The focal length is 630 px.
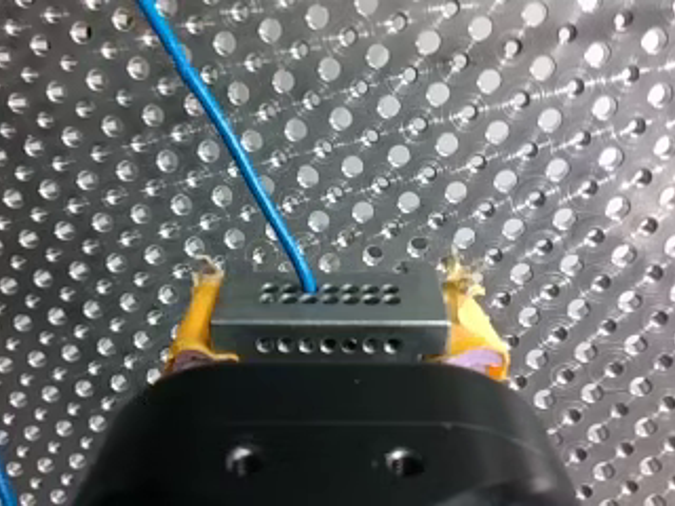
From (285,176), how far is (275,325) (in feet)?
0.54

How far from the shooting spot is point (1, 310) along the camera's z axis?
31.6 centimetres

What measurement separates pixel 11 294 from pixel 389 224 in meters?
0.19

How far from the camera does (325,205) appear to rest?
27.1cm

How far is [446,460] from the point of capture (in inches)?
2.83

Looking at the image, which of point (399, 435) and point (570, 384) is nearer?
point (399, 435)

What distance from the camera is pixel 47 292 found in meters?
0.30

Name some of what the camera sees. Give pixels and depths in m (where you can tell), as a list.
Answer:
- blue cable (230, 135)
- grey connector (325, 310): 0.114 m

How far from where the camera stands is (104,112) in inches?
10.81

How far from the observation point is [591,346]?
0.892 feet

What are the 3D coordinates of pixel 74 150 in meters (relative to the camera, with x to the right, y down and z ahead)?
(-0.117, -0.046, 0.282)

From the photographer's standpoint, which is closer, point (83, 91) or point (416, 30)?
point (416, 30)

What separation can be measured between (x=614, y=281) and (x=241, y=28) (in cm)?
18.4

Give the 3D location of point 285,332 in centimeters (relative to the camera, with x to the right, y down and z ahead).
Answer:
(-0.9, 1.4, 11.3)

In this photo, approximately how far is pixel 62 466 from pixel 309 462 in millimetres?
314

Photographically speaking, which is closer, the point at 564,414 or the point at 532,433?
the point at 532,433

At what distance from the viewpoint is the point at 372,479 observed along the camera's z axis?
69 mm

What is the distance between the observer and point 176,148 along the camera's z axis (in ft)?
0.90
